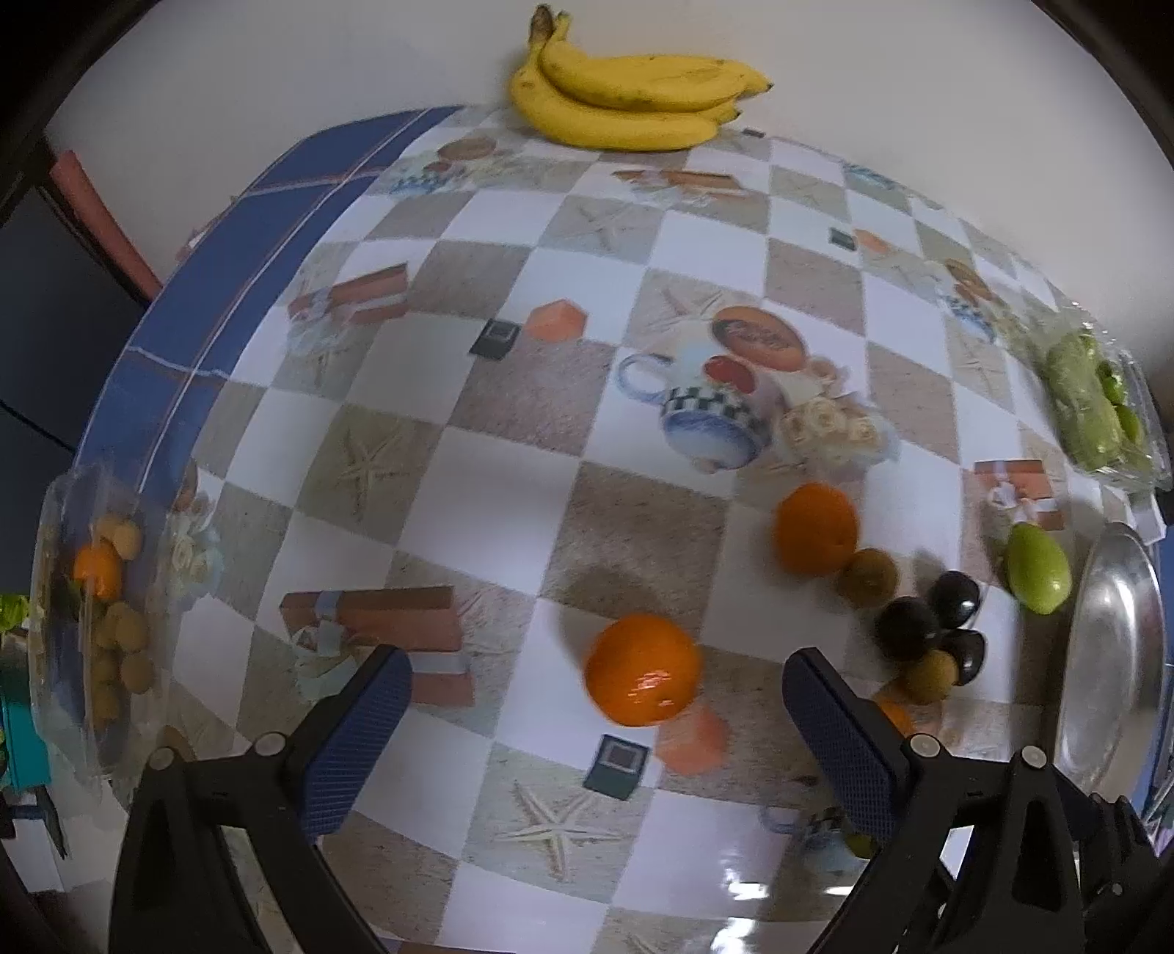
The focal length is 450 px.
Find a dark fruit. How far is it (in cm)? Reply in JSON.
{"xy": [907, 624], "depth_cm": 15.2}
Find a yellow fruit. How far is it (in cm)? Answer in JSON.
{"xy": [650, 137], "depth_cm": 25.2}
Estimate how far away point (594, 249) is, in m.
0.23
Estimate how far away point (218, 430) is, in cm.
20.7
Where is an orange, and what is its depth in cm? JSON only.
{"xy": [642, 674], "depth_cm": 13.9}
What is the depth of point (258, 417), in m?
0.21
